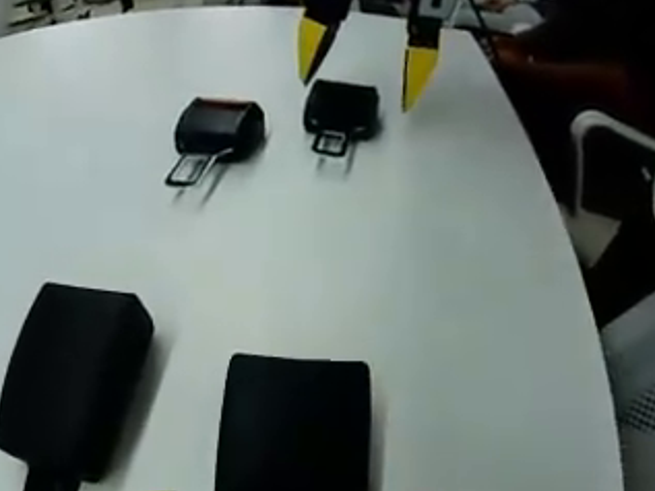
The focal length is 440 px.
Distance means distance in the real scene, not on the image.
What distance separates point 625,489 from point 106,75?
0.52 m

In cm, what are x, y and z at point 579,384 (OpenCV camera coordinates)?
(12.5, 6.3, 18.0)

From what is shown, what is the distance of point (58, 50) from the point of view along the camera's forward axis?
18.25 inches

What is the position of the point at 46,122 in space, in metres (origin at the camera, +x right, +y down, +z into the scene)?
(-0.241, -0.116, 0.316)

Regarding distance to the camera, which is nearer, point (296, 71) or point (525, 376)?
point (525, 376)

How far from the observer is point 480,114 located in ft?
1.18

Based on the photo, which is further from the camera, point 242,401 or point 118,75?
point 118,75

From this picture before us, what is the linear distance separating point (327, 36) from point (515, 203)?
170mm

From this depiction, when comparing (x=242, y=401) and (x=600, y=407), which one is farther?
(x=600, y=407)

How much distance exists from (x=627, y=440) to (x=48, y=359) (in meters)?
0.26

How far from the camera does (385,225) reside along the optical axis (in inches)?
9.57

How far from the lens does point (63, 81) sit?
38.0cm

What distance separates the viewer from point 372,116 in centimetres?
29.7

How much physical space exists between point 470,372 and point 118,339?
0.15m

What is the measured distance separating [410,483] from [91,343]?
13.2cm

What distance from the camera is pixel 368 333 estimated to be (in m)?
0.19

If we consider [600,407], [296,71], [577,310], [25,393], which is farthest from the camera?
[296,71]

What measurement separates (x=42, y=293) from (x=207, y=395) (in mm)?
83

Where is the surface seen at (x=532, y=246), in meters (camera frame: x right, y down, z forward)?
(0.124, -0.002, 0.245)

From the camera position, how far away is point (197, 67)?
1.282ft

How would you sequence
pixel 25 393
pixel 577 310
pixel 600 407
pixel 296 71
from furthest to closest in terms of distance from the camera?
pixel 296 71 > pixel 577 310 > pixel 600 407 > pixel 25 393

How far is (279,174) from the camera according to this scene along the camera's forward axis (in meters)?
0.27

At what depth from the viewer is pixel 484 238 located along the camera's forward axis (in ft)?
0.80
